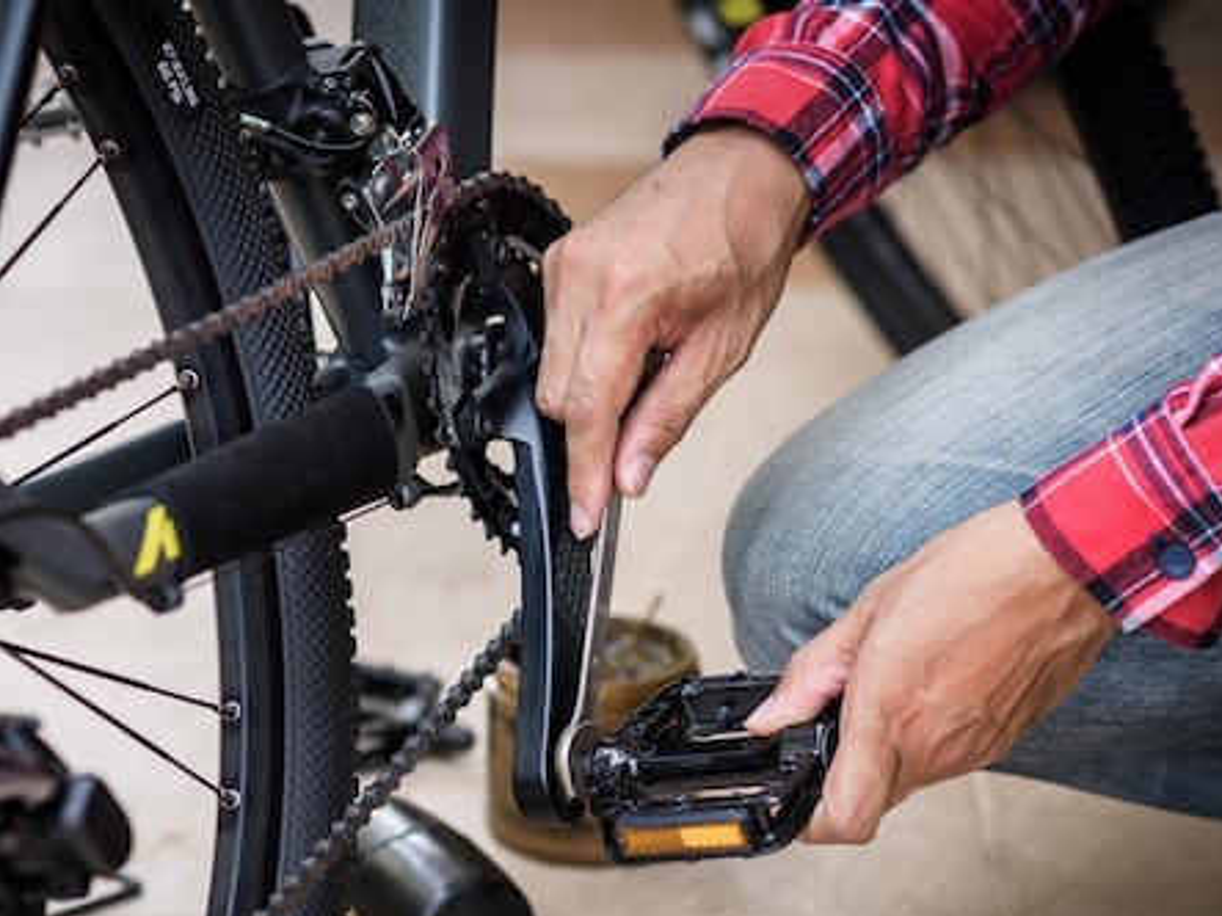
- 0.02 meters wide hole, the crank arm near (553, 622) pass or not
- no
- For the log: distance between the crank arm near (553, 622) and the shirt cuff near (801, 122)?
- 26 centimeters
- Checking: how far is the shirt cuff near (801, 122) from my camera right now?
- 155 centimeters
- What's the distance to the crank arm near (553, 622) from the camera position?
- 147 centimeters
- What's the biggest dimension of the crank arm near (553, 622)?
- 18 centimeters
